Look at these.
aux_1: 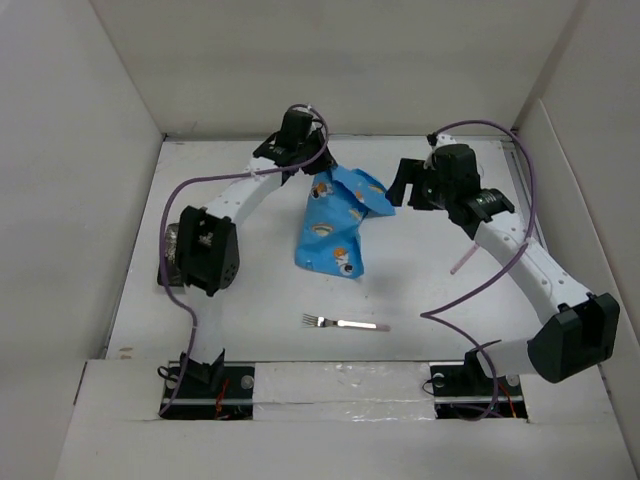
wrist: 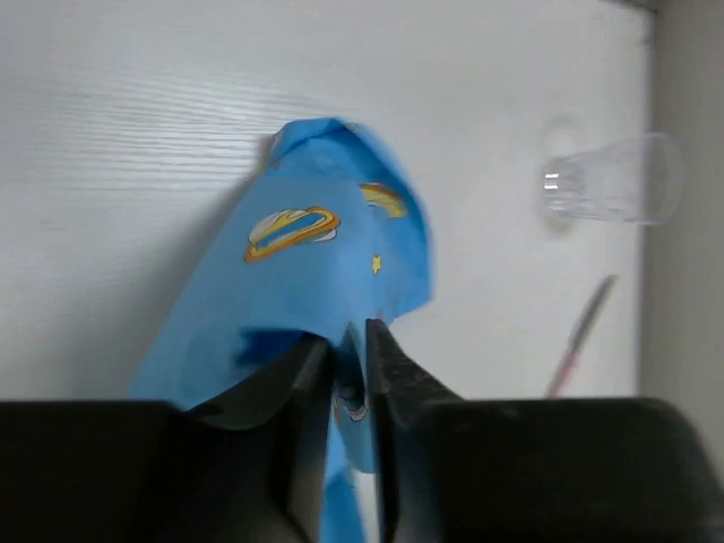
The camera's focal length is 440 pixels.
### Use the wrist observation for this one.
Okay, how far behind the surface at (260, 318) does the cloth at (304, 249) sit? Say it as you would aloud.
three centimetres

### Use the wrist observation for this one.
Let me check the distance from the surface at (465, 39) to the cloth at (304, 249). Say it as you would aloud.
twenty-eight centimetres

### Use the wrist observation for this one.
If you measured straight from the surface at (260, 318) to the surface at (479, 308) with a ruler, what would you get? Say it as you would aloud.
thirty centimetres

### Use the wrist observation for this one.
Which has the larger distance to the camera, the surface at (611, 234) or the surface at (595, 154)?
the surface at (611, 234)

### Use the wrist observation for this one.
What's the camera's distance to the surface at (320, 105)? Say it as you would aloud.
twenty-nine centimetres

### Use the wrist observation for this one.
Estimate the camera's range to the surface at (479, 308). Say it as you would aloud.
forty centimetres

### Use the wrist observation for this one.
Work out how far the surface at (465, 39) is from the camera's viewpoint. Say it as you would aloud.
thirty-six centimetres

